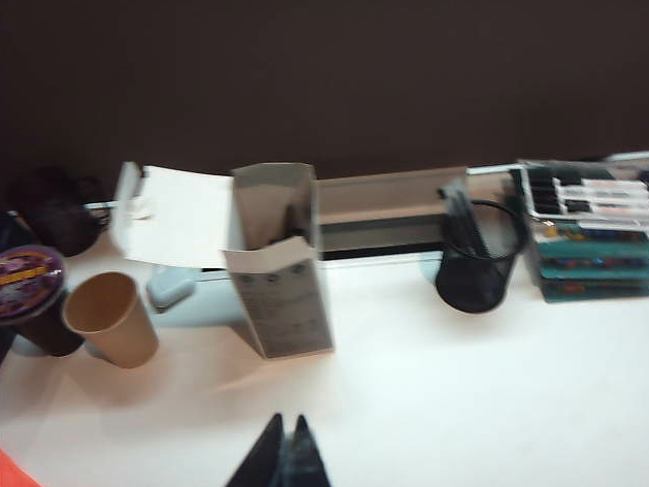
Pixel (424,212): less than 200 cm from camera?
yep
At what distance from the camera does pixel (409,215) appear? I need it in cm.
67.2
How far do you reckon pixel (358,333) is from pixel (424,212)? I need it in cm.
22.6
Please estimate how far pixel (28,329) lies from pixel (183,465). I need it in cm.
20.7
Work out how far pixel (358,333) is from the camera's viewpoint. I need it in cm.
54.4
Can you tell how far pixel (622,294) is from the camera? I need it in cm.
55.2
